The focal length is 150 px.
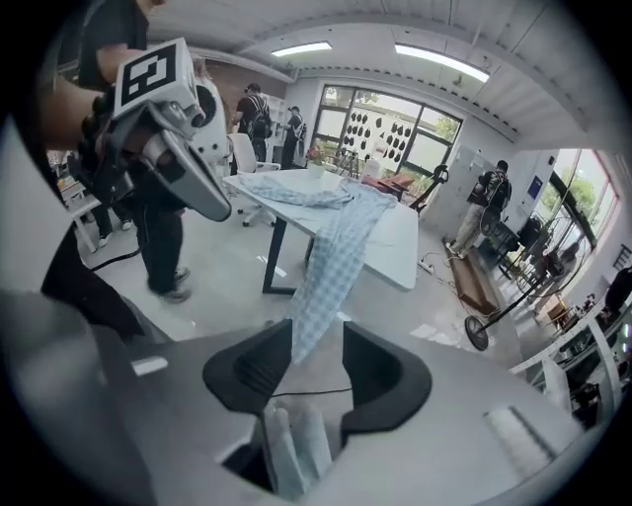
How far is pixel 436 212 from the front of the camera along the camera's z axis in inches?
100.40

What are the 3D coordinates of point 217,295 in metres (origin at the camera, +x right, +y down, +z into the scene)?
(-0.693, 0.315, 0.870)

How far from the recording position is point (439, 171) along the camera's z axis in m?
1.106

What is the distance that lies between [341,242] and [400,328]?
1096 millimetres

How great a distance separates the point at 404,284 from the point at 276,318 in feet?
2.701

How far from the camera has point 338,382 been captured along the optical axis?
65.1cm

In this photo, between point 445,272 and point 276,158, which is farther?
point 276,158

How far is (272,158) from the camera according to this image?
11.969 ft

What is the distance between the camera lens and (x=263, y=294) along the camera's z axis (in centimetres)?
96.8

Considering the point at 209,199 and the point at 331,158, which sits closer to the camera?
the point at 209,199

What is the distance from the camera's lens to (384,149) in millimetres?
2707

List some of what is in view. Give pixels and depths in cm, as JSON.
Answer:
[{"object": "leg", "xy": [330, 262], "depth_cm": 29.4}]

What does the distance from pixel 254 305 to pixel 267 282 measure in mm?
188

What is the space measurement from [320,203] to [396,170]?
3801mm

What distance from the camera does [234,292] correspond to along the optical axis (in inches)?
36.27

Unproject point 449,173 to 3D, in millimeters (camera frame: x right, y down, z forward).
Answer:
(2451, -1420, 2096)

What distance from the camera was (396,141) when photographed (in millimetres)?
2868

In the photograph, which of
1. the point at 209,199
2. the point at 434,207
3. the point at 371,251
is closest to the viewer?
the point at 209,199
